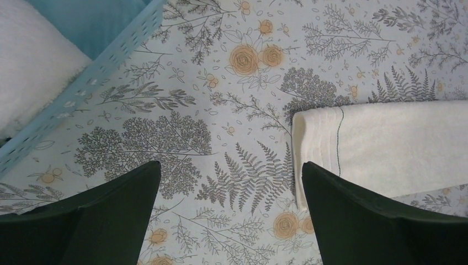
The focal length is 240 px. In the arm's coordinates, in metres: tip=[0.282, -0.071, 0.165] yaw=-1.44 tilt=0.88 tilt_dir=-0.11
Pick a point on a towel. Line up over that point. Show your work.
Towel: pixel (392, 146)
Going straight down, the gripper lands at: (199, 147)
Offset right in the image ≈ 0.315 m
Offset up in the image ≈ -0.005 m
Image right, in the arm's axes = (cos(yaw), sin(yaw)) = (cos(-1.44), sin(-1.44)) = (0.130, -0.991)
Image up, in the arm's axes = (-sin(yaw), cos(yaw)) = (0.991, 0.130)
Move = offset right · image right + offset up · image up = 0.315 · (0.130, -0.991) + (-0.005) · (0.991, 0.130) = (0.036, -0.313) m
Target = tip + move = (0.282, -0.071) + (0.036, -0.313) = (0.318, -0.384) m
Length of the move = √(0.036² + (-0.313)²) = 0.315 m
Lined up to begin with (within 0.02 m)? 0.315 ≥ 0.02, so no
